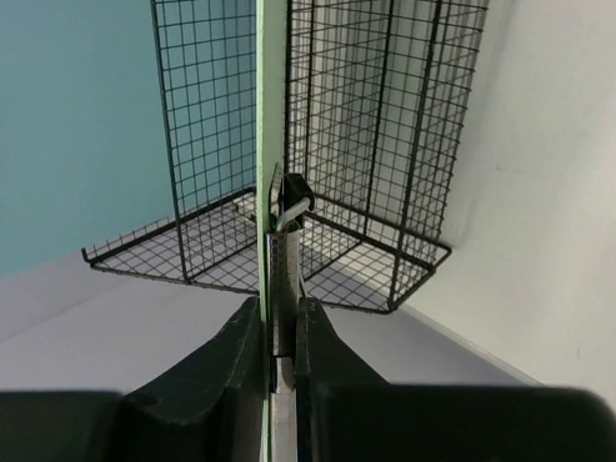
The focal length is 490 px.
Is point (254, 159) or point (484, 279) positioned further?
point (254, 159)

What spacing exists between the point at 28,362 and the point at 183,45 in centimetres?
32.5

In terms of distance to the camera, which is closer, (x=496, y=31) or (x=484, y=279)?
(x=496, y=31)

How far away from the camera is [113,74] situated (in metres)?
0.350

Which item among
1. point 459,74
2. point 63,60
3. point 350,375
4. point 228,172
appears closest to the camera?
point 350,375

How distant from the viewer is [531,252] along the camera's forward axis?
406 mm

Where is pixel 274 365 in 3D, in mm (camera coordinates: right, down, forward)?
(-9, 36, 130)

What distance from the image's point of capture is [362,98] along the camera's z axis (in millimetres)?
444

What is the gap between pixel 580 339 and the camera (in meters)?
0.406

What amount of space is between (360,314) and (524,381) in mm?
179

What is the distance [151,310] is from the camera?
1.736 feet

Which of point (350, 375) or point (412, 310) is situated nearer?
point (350, 375)

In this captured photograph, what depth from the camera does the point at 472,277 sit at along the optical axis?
45.2 cm

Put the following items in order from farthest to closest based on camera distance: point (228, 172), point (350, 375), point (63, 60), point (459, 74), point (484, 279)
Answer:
point (228, 172)
point (484, 279)
point (459, 74)
point (63, 60)
point (350, 375)

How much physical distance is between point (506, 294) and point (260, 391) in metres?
0.373

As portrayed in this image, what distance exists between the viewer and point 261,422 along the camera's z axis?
0.122 m

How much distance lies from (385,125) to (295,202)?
1.114 ft

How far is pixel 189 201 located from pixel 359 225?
17.3 cm

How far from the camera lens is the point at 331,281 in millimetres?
572

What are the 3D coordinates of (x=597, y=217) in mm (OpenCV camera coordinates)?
(215, -10, 362)

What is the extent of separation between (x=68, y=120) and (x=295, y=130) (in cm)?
23.9

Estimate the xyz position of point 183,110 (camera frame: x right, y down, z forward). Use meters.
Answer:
(-0.105, -0.101, 0.416)

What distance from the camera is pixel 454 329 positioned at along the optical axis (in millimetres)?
491
